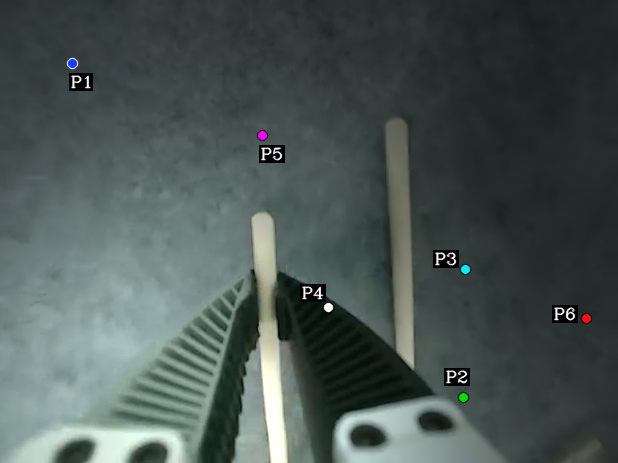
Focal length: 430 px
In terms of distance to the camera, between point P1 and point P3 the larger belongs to point P3.
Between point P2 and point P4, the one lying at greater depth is point P2.
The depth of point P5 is 0.129 metres.
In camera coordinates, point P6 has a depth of 0.165 metres.
